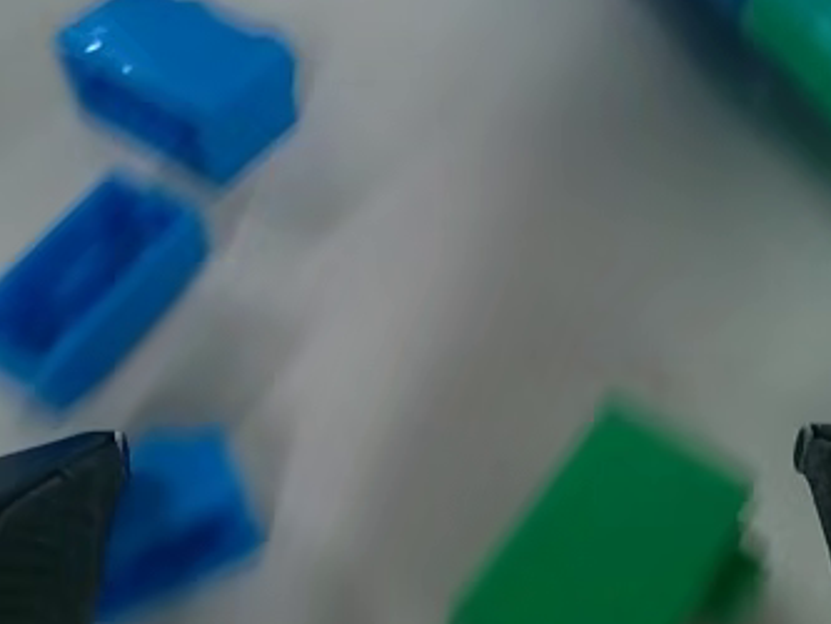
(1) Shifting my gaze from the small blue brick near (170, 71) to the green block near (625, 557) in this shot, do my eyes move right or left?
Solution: Right
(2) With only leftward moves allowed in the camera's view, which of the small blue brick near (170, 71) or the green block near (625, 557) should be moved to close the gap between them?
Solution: The green block
